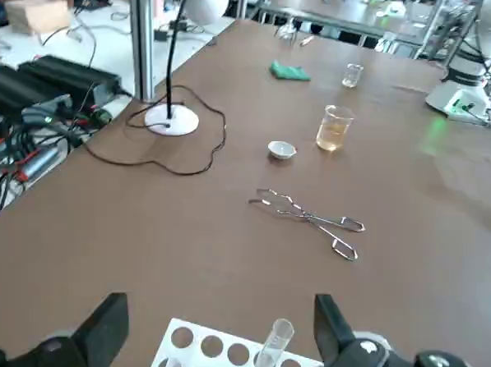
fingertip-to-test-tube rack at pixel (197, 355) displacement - 1.5 in left / 5.2 in down / 6.0 in forward
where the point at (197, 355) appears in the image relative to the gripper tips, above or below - below
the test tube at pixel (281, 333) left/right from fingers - 1.7 in right
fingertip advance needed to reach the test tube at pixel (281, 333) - 4.8 in
